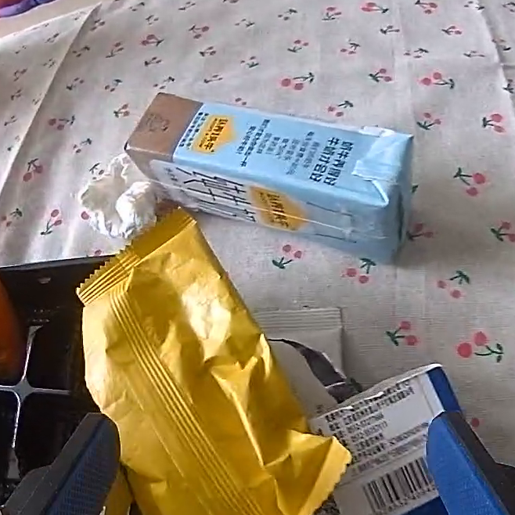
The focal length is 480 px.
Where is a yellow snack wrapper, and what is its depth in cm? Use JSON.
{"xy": [186, 392], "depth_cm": 14.1}
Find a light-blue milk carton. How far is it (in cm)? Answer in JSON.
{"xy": [288, 180], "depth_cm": 16.9}
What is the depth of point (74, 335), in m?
0.207
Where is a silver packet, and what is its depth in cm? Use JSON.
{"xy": [311, 336], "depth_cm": 19.2}
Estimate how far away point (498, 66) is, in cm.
23.5
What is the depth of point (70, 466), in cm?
8.5
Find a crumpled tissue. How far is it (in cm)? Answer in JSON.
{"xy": [119, 205], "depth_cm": 22.2}
